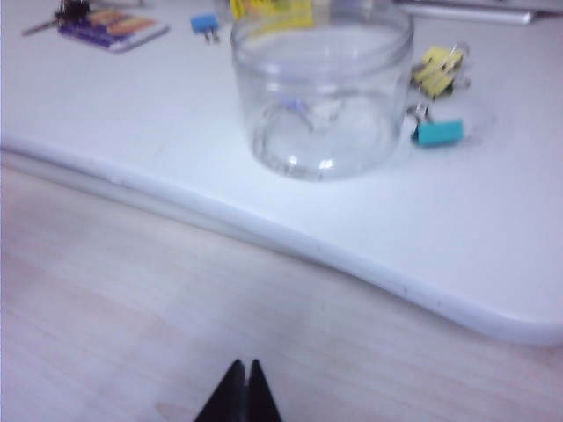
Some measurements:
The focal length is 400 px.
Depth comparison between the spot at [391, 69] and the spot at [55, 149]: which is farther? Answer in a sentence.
The spot at [55, 149] is the farther one.
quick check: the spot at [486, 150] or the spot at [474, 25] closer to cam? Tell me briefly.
the spot at [486, 150]
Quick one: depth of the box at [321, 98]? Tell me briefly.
8 inches or so.
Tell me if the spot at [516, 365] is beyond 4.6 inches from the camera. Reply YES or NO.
YES
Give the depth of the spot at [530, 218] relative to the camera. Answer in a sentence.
The spot at [530, 218] sits about 8 inches away.
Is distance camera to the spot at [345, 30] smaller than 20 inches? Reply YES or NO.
YES
